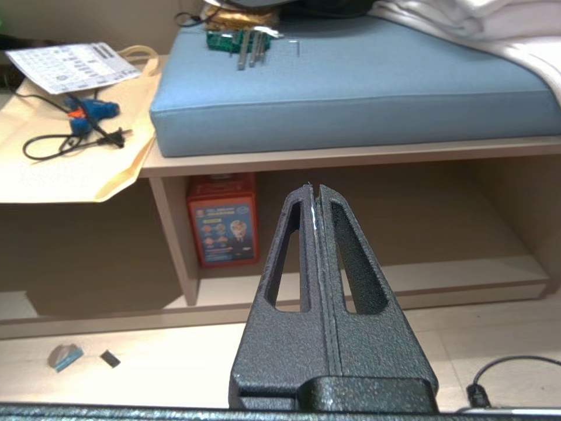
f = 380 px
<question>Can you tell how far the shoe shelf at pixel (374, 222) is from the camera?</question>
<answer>97.5cm</answer>
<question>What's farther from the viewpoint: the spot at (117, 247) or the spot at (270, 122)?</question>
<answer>the spot at (117, 247)</answer>
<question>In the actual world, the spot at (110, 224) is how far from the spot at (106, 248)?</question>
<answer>8.4cm</answer>
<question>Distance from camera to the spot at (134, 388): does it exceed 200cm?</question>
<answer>nope</answer>
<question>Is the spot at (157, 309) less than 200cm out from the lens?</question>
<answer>yep</answer>
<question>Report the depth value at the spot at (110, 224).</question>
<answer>98.0cm</answer>
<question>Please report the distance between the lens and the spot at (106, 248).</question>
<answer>92.1cm</answer>
